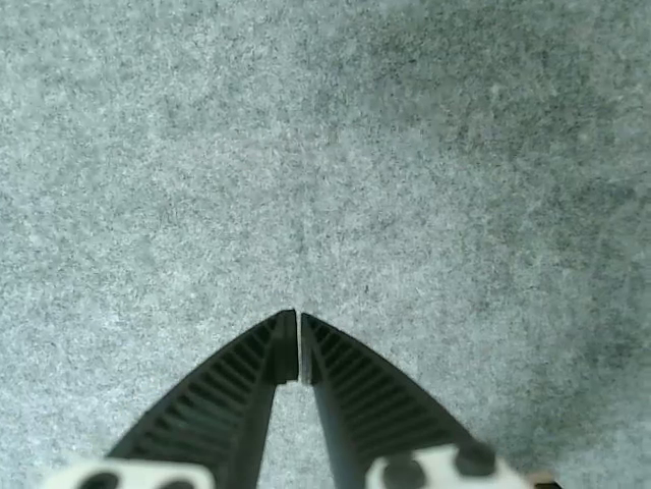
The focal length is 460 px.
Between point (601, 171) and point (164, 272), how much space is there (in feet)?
0.717

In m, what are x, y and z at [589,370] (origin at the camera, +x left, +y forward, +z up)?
(-0.138, 0.239, -0.065)

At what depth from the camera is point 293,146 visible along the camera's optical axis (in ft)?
0.715

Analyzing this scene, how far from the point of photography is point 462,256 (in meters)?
0.227

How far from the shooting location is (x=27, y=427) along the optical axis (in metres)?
0.270

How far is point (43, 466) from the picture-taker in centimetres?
27.6

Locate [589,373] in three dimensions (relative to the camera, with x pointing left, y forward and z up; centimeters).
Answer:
(-13.8, 24.0, -6.6)

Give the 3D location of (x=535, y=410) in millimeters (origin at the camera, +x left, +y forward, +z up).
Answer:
(-113, 247, -88)

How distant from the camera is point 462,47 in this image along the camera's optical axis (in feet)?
0.665

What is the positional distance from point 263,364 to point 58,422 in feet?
0.741

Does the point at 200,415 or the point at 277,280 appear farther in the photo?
the point at 277,280

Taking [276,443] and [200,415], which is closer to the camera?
[200,415]

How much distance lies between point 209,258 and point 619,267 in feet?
0.667

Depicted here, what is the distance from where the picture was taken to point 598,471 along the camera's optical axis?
25.4 centimetres

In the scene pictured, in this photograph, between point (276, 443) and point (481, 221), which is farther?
point (276, 443)

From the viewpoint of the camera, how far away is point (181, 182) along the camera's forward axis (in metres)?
0.226

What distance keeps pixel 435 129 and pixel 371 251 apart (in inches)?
2.55

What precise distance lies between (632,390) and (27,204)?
327 mm

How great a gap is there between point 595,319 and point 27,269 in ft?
0.966

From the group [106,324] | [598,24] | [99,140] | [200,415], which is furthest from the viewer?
[106,324]

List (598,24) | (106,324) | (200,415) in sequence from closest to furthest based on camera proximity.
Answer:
(200,415)
(598,24)
(106,324)

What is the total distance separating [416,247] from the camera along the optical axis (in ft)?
0.746

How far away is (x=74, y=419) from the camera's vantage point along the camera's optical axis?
267 mm
